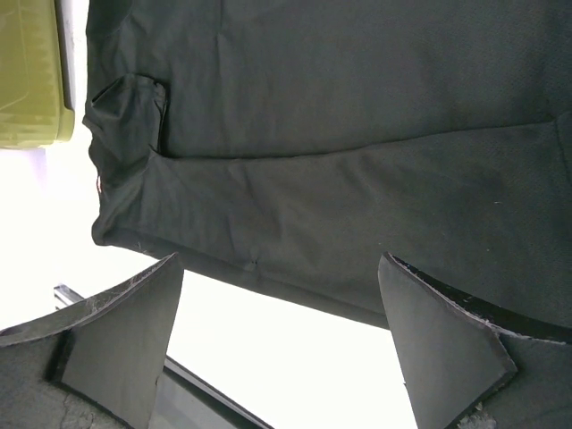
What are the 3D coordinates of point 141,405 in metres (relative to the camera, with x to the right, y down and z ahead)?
(-0.044, 0.058, 0.106)

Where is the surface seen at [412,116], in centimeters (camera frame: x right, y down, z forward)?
(7.5, -5.8, 20.5)

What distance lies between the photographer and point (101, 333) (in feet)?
0.274

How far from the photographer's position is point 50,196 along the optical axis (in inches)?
28.24

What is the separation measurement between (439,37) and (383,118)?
0.168 feet

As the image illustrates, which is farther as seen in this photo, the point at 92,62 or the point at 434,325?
the point at 92,62

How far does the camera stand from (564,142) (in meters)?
0.158

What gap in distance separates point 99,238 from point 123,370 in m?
0.523

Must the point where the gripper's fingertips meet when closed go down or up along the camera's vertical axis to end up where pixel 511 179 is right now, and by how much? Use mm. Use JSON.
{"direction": "up", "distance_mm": 39}

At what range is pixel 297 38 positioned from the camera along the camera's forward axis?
0.833ft

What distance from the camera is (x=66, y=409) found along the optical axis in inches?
2.80

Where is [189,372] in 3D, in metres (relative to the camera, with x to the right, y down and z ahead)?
(-0.114, 0.188, 0.417)

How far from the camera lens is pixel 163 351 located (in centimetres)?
12.6

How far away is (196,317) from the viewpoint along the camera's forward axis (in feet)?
1.286

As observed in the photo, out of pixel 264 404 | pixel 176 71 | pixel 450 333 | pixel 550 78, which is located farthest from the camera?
pixel 176 71

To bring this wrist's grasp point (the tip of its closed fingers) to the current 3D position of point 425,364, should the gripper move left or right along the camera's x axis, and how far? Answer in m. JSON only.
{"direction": "right", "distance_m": 0.043}

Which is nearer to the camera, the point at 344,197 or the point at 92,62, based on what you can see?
the point at 344,197

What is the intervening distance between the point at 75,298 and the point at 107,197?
11.82 inches

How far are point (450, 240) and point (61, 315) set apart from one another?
18.8cm

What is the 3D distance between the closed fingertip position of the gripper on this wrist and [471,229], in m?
0.113

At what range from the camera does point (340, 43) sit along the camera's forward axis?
23.1 centimetres

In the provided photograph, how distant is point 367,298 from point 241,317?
0.473 ft

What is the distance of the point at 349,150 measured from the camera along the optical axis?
0.236 meters

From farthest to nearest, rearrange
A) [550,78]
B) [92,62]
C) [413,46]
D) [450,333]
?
1. [92,62]
2. [413,46]
3. [550,78]
4. [450,333]

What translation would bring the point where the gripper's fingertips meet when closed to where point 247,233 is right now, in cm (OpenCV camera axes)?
(-3.2, -0.4, 16.6)

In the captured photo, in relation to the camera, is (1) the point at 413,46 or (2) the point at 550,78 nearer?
(2) the point at 550,78
